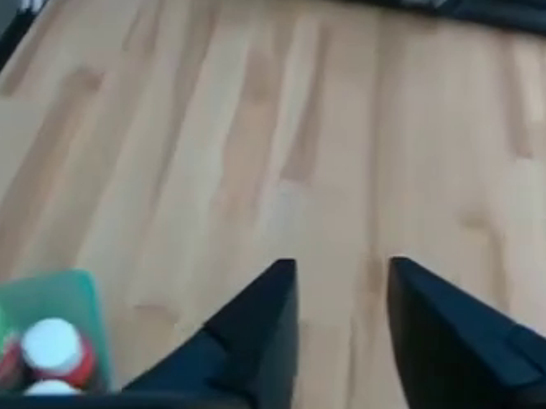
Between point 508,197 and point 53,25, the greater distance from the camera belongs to point 53,25.
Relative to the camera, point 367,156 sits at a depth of 20 inches.
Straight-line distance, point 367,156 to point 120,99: 10 inches.
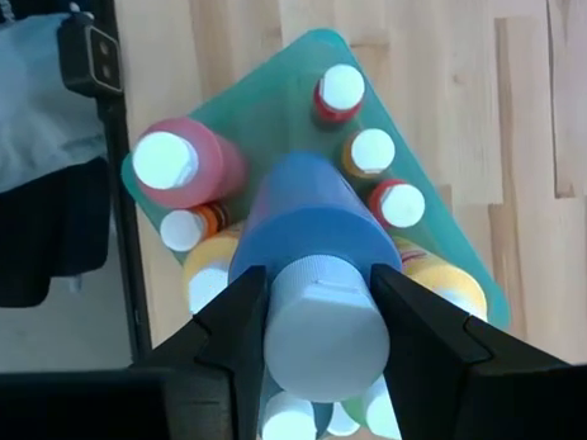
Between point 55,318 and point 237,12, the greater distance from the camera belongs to point 55,318.
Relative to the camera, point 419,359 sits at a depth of 3 inches.
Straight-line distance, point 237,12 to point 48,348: 50 inches.
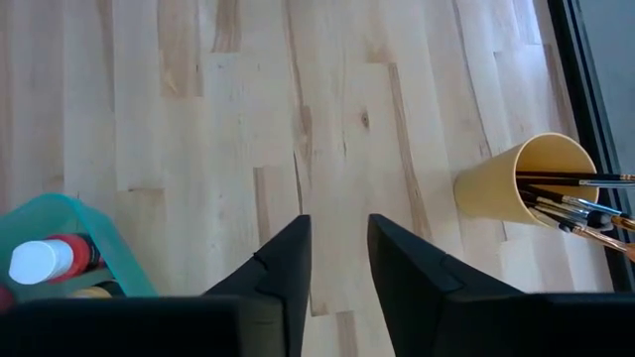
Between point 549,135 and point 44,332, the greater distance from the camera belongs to point 549,135.
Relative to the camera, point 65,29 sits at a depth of 13 inches.
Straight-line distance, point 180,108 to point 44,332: 13 inches.
